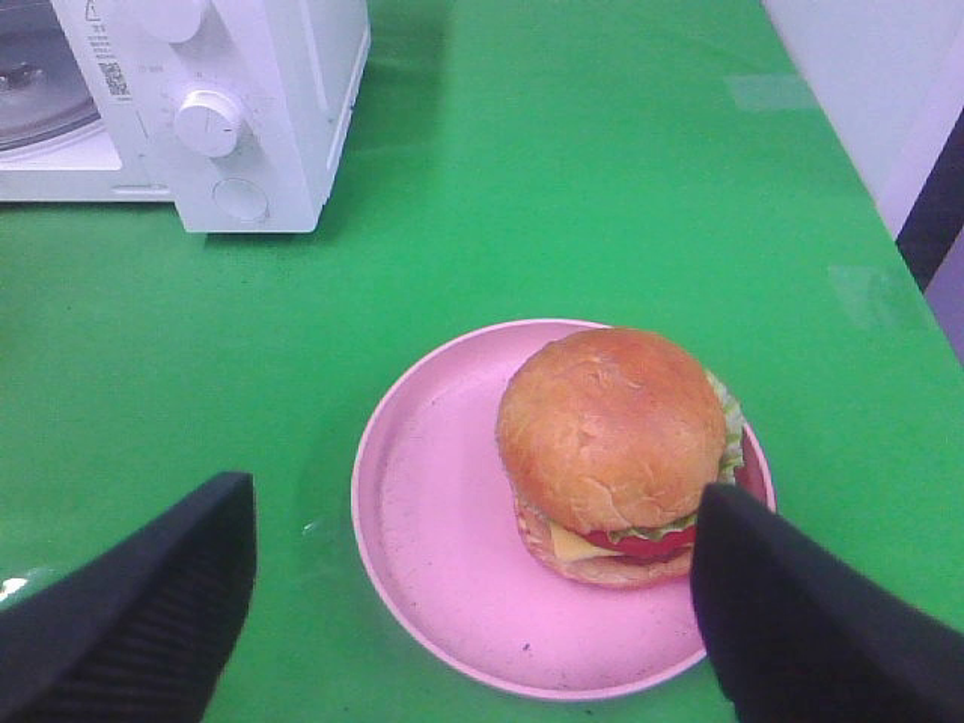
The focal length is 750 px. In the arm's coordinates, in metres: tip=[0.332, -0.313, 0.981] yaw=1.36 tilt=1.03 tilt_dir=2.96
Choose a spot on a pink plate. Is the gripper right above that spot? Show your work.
Pink plate: at (439, 543)
Spot straight below the gripper: below the image
Offset right in the image ~ -0.024 m
Offset up in the image ~ 0.102 m
Image right, in the arm's axes = (cos(yaw), sin(yaw)) = (cos(1.36), sin(1.36)) = (0.209, 0.978)
Image up, in the arm's axes = (-sin(yaw), cos(yaw)) = (-0.978, 0.209)
Move = offset right * image right + offset up * image up = -0.024 * (0.209, 0.978) + 0.102 * (-0.978, 0.209) = (-0.105, -0.002) m
Goal = tip + move = (0.332, -0.313) + (-0.105, -0.002) = (0.227, -0.315) m
Length of the move = sqrt((-0.105)**2 + (-0.002)**2) = 0.105 m
Lined up (within 0.02 m)? 0.105 >= 0.02, so no
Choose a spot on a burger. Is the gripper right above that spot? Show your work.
Burger: at (613, 451)
Spot straight below the gripper: below the image
Offset right in the image ~ 0.053 m
Offset up in the image ~ 0.102 m
Image right, in the arm's axes = (cos(yaw), sin(yaw)) = (cos(1.36), sin(1.36)) = (0.209, 0.978)
Image up, in the arm's axes = (-sin(yaw), cos(yaw)) = (-0.978, 0.209)
Move = offset right * image right + offset up * image up = 0.053 * (0.209, 0.978) + 0.102 * (-0.978, 0.209) = (-0.089, 0.073) m
Goal = tip + move = (0.332, -0.313) + (-0.089, 0.073) = (0.243, -0.240) m
Length of the move = sqrt((-0.089)**2 + 0.073**2) = 0.115 m
Lined up (within 0.02 m)? 0.115 >= 0.02, so no
